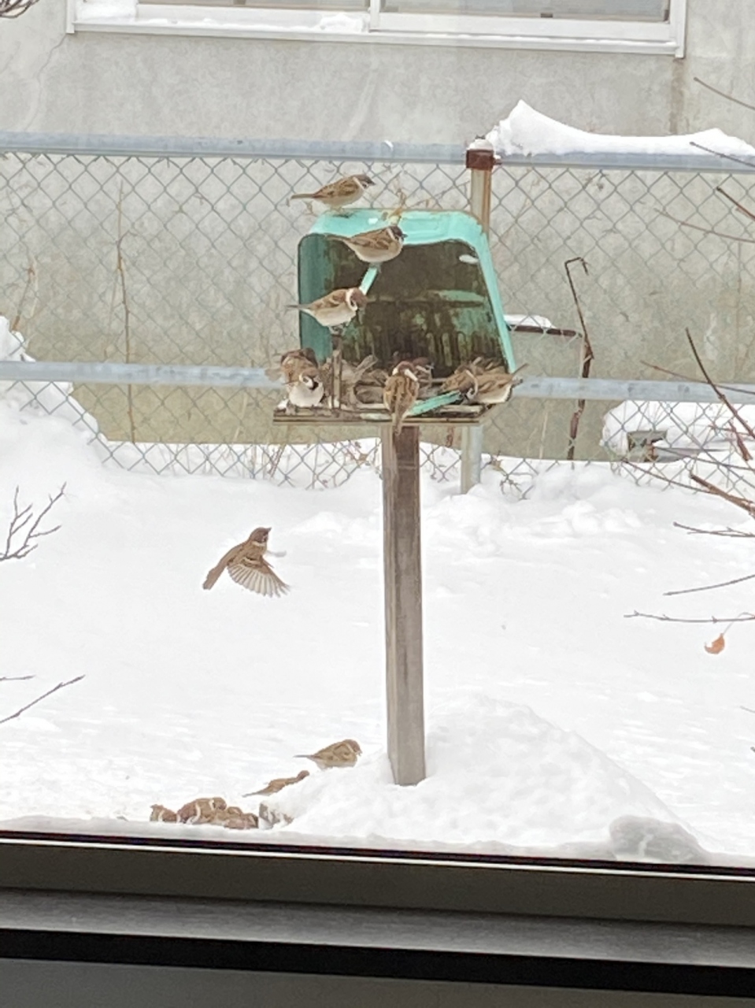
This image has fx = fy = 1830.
1. Checking: how far is the sparrow at (249,567) from my camera right now?
10.4 ft
2. Please verify whether the lens is less than 20 ft from the teal plastic container.
yes
3. From the viewpoint of this shot, is pixel (535,231) under 4.3 ft away?
no
4. How far is pixel (421,165) from where the picture was taken?
9.7 ft
5. What's the depth to pixel (436,664)?
10.2 ft
6. distance camera pixel (68,80)
9.5 ft
